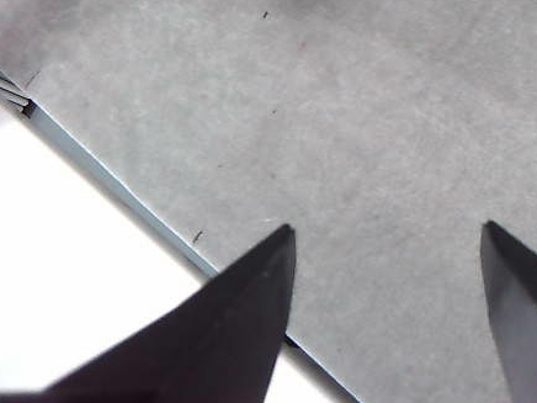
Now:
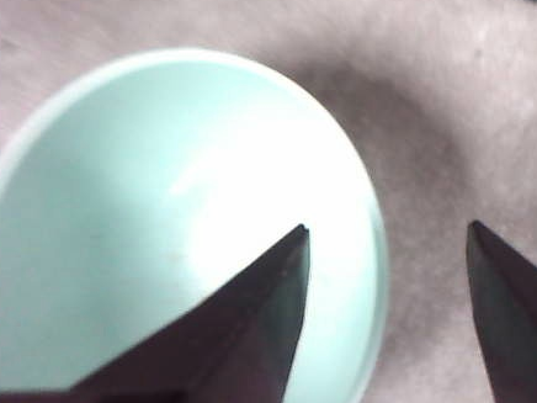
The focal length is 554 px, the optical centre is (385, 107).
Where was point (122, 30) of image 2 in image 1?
[336, 9]
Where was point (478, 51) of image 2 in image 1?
out of view
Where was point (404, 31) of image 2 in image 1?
[505, 15]
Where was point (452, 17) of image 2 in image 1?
[536, 8]
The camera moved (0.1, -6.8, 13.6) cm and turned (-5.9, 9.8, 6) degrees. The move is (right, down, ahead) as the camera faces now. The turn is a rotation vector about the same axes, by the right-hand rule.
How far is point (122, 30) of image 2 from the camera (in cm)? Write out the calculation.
Match in image 1: (336, 9)
Lens distortion: small
With the camera's turn undone = (336, 9) rotated by (5.9, -9.8, -6) degrees = (222, -44)
Disparity in x = 222 - 122 = 100 px
Pixels from centre = 222 - 385 = -163 px
Depth = (focal length * move right - pixels from centre * move ahead) / disparity = (554 * 0.1 - (-163) * 13.6) / 100 = (55.4 - (-2216.8)) / 100 = 2272.2 / 100 = 22.7 cm
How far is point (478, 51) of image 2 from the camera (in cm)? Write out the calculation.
Match in image 1: out of view, so can't triangulate
Depth ~ 19.6 cm
